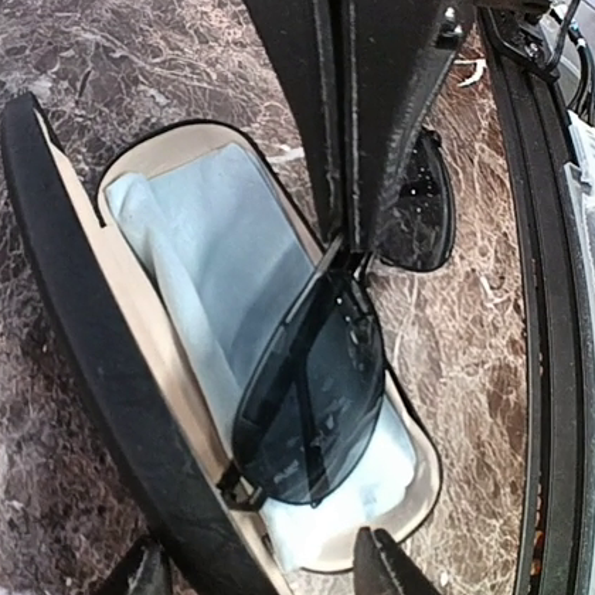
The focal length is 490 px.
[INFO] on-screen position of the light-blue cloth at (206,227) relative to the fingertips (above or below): Above
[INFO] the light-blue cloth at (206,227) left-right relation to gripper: Left
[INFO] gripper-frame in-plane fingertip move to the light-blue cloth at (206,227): 1.8 centimeters to the left and 4.4 centimeters up
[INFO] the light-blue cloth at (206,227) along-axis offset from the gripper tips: 9.1 centimeters
